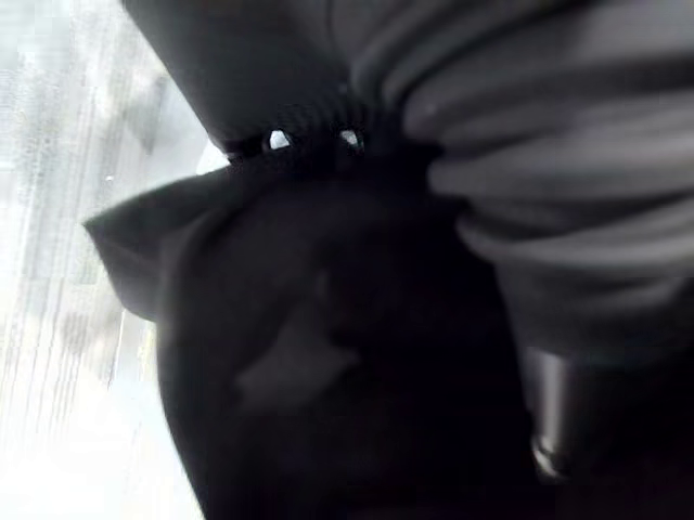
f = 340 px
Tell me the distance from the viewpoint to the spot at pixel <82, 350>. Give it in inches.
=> 20.2 inches
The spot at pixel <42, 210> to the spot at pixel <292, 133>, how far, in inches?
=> 20.8 inches
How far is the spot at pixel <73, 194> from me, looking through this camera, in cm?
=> 46.2 centimeters
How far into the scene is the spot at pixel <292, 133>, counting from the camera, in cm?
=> 9.4 centimeters
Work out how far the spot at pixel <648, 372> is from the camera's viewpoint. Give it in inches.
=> 2.8 inches
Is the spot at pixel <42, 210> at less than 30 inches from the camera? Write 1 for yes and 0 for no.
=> 1
